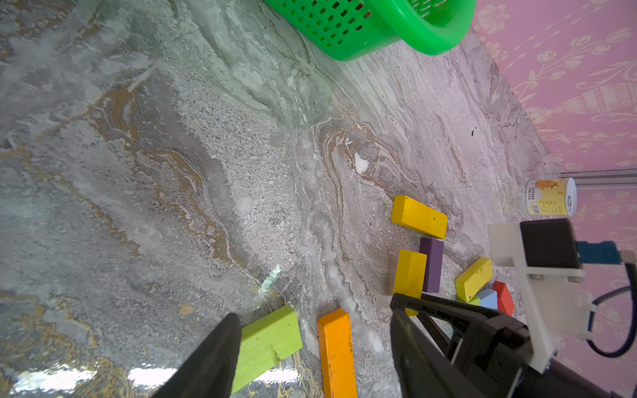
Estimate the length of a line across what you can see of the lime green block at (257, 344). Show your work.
True span ≈ 3.5 cm
Endpoints: (245, 326), (273, 367)
Span in pixels = √((273 − 245)² + (367 − 326)²) = 50 px
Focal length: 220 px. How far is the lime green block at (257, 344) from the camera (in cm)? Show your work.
Distance from the camera = focal length × true span ÷ span in pixels = 220 × 3.5 ÷ 50 = 15.4 cm
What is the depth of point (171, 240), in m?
0.144
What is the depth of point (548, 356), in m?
0.136
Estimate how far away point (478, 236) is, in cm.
36.9
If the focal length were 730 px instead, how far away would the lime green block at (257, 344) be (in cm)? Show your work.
Distance from the camera = focal length × true span ÷ span in pixels = 730 × 3.5 ÷ 50 = 51.1 cm
